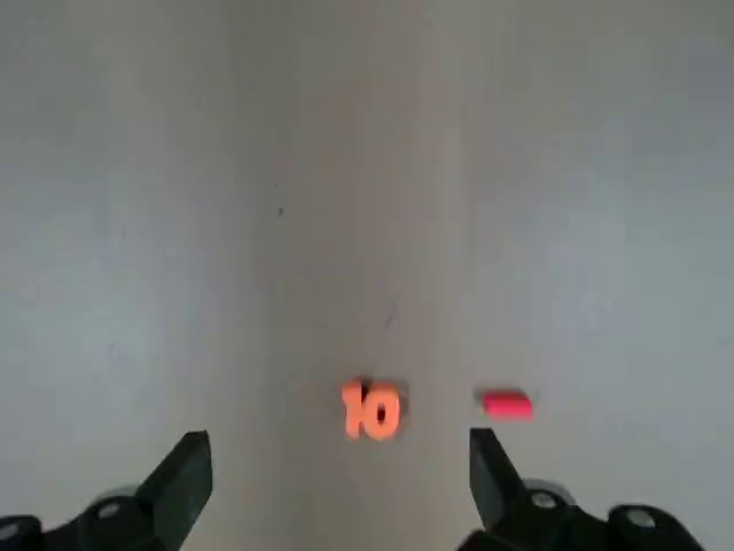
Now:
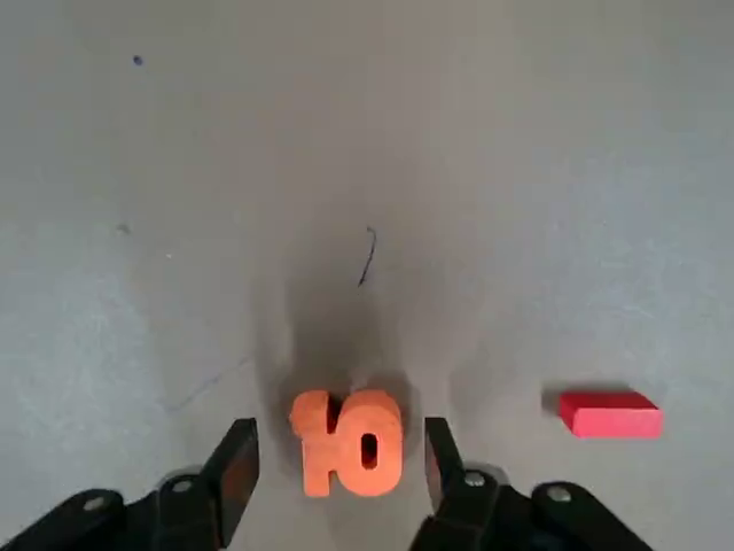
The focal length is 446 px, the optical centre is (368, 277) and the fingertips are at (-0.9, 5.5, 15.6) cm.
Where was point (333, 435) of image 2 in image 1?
[364, 405]
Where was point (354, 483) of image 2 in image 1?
[372, 429]
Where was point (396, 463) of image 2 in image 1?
[395, 421]
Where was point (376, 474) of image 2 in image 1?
[384, 426]
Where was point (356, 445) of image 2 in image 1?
[375, 411]
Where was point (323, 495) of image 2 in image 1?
[356, 433]
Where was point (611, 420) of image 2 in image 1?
[509, 409]
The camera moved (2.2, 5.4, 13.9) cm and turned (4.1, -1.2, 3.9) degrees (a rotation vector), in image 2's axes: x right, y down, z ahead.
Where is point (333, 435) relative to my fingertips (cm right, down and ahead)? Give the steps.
In image 1: (364, 405)
Lens distortion: small
Corrected for the turn = (364, 405) rotated by (-4.1, 1.2, -3.9) degrees = (383, 440)
Disparity in x = 383 - 333 = 50 px
Pixels from centre = 383 - 368 = 15 px
Depth = (focal length * move right - pixels from centre * move ahead) / disparity = (446 * 2.2 - 15 * 13.9) / 50 = (981.2 - 208.5) / 50 = 772.7 / 50 = 15.5 cm
Right of the camera = (x - centre x) * depth / focal length = (333 - 368) * 15.5 / 446 = -1.2 cm
Down from the camera = (y - centre y) * depth / focal length = (435 - 277) * 15.5 / 446 = 5.5 cm
From the fingertips = (right, down, depth) - fingertips = (-1.2, 5.5, 15.5) - (-0.9, 5.5, 15.6) = (-0.3, 0.0, -0.1) cm
Between the fingers? yes
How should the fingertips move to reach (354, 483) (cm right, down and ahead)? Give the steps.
In image 1: (372, 429)
Lens distortion: small
Corrected for the turn = (372, 429) rotated by (-4.1, 1.2, -3.9) degrees = (393, 465)
Disparity in x = 393 - 354 = 39 px
Pixels from centre = 393 - 368 = 25 px
Depth = (focal length * move right - pixels from centre * move ahead) / disparity = (446 * 2.2 - 25 * 13.9) / 39 = (981.2 - 347.5) / 39 = 633.7 / 39 = 16.2 cm
Right of the camera = (x - centre x) * depth / focal length = (354 - 368) * 16.2 / 446 = -0.5 cm
Down from the camera = (y - centre y) * depth / focal length = (483 - 277) * 16.2 / 446 = 7.5 cm
From the fingertips = (right, down, depth) - fingertips = (-0.5, 7.5, 16.2) - (-0.9, 5.5, 15.6) = (0.4, 2.0, 0.6) cm
Between the fingers? no
